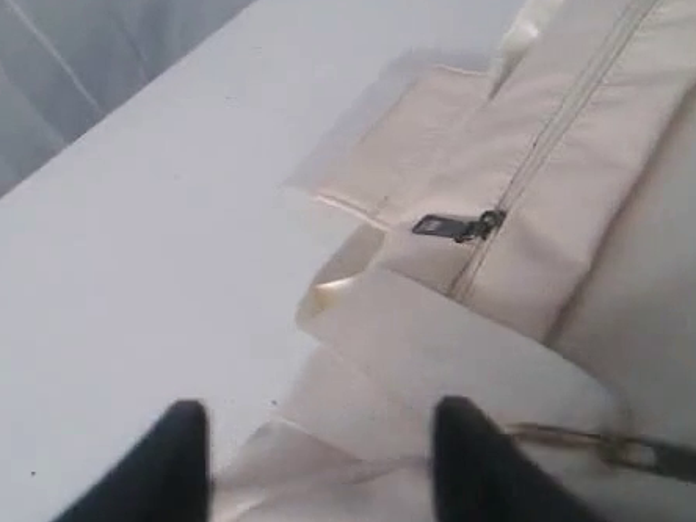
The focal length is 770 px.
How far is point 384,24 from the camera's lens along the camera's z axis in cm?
46.7

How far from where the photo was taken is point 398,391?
8.65 inches

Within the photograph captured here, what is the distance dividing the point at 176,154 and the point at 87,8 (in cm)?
11.8

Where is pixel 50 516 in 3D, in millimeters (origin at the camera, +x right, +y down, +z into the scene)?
(-137, 118, 355)

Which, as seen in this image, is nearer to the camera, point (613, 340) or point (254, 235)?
point (613, 340)

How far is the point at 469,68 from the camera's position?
41.5 centimetres

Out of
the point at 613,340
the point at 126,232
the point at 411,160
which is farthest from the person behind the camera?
the point at 126,232

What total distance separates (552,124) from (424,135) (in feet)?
0.339

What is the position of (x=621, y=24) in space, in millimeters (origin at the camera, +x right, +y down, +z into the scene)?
(100, -87, 288)

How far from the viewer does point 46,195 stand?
47.6 cm

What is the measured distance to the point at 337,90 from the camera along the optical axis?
1.475 feet

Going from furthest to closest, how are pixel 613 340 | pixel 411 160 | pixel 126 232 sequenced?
1. pixel 126 232
2. pixel 411 160
3. pixel 613 340

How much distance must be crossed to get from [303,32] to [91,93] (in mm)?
152

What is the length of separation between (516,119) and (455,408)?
192 millimetres

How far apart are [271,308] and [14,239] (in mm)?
188

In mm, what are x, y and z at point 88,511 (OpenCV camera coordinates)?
(-28, 27, 84)

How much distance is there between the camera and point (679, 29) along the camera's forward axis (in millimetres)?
274

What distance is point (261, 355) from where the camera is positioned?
37.1 cm

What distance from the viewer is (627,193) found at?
250 millimetres

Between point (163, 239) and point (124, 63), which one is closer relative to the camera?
point (163, 239)

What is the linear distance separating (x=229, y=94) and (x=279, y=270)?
0.143m

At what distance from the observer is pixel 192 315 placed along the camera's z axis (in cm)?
39.6
